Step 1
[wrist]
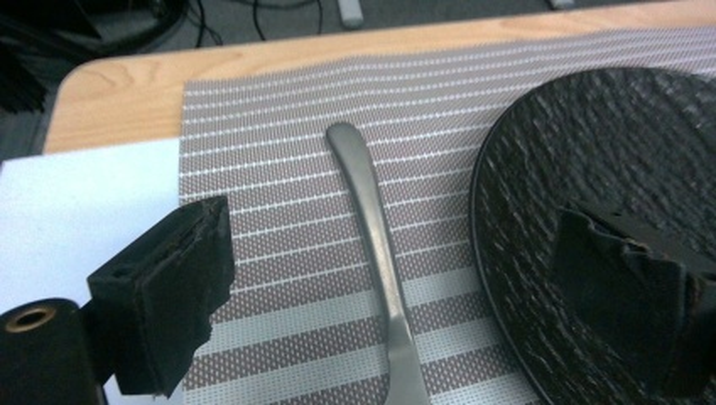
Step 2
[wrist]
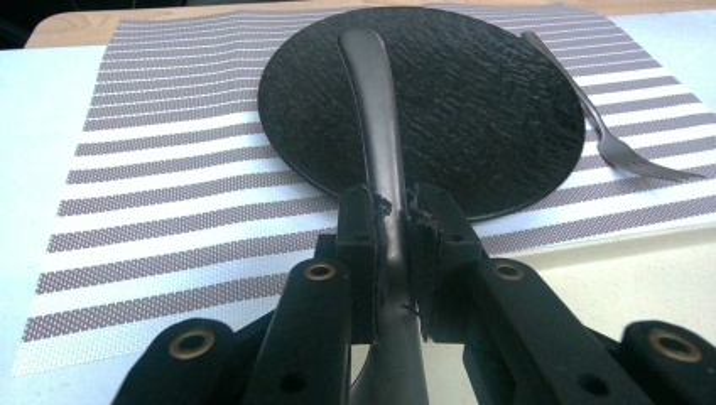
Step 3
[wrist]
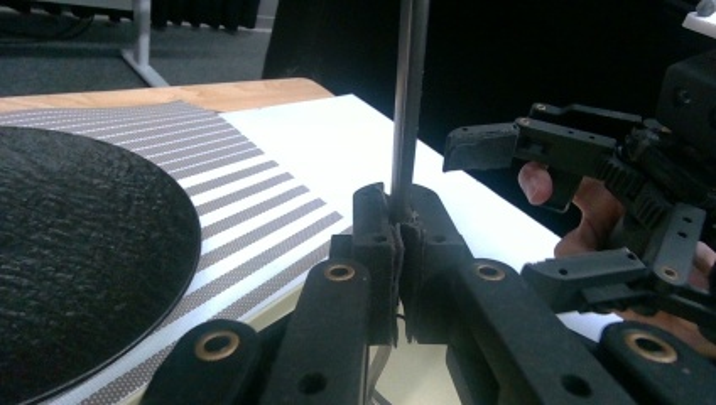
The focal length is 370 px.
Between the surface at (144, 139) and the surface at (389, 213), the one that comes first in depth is the surface at (389, 213).
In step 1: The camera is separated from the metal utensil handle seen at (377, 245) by 16.5 centimeters.
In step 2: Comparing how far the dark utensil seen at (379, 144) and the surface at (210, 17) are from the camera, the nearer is the dark utensil seen at (379, 144).
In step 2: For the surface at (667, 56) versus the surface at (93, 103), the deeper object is the surface at (667, 56).
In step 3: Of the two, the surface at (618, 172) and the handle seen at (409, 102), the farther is the surface at (618, 172).
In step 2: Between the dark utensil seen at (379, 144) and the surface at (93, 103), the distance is 24.1 centimeters.
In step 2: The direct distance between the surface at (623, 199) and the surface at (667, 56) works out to 18.8 centimeters.
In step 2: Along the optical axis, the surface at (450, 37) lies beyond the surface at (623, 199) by 6.4 centimeters.
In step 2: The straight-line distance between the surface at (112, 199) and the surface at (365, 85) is 16.8 centimeters.
